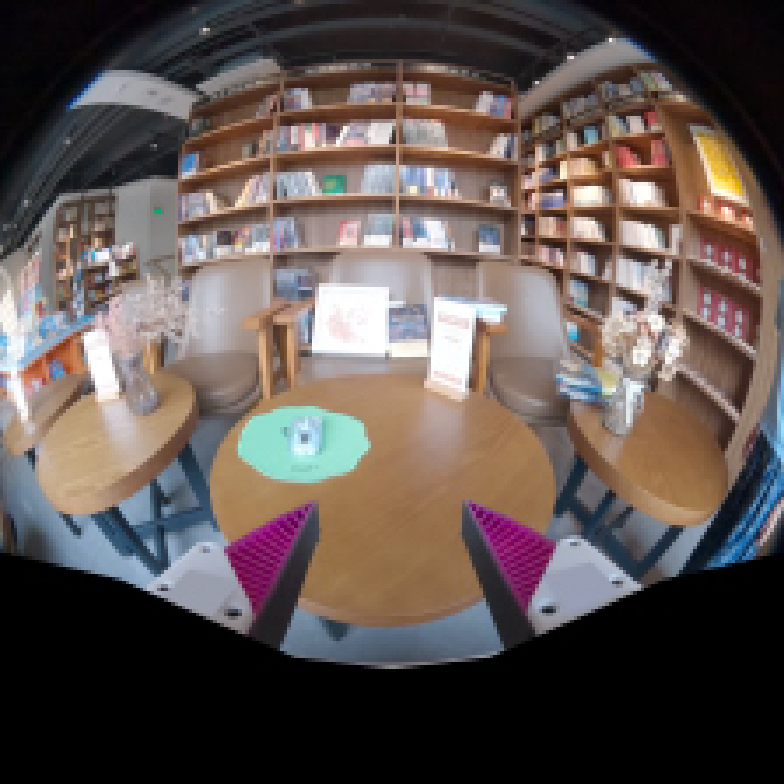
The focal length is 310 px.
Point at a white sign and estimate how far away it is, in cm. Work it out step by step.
Position in the image: (348, 320)
Edges: (316, 320), (386, 320)
Apparent span = 386 - 316 = 70 px
Actual span: about 28.2 cm
Distance = focal length * actual span / apparent span = 310 * 28.2 / 70 = 124.9 cm
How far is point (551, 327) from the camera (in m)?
1.27
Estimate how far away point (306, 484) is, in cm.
44.0
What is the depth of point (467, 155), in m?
1.59
